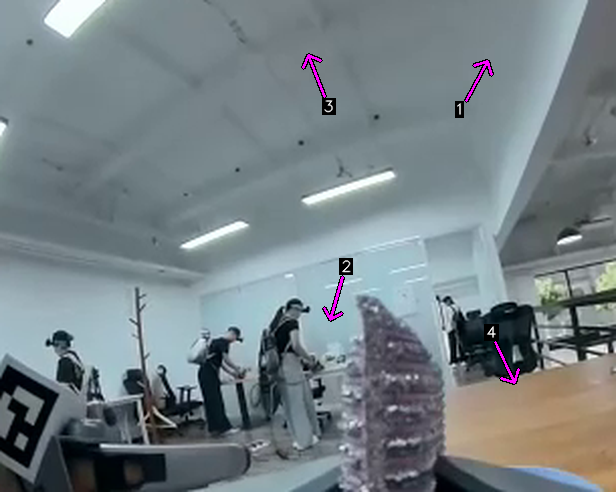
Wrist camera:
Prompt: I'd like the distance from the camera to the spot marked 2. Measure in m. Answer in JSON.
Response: {"value_m": 4.52}

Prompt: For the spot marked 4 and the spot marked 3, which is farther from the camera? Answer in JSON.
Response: {"value": "spot marked 3"}

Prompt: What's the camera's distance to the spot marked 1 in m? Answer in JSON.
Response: {"value_m": 2.40}

